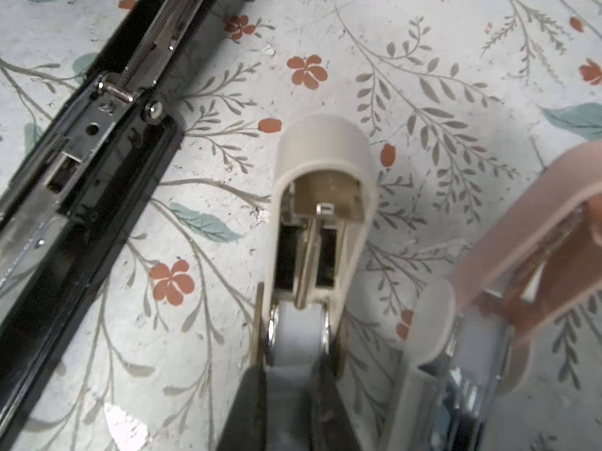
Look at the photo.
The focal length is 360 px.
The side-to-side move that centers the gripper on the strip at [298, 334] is 4 mm right.
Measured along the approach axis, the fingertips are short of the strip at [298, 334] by 9 mm.
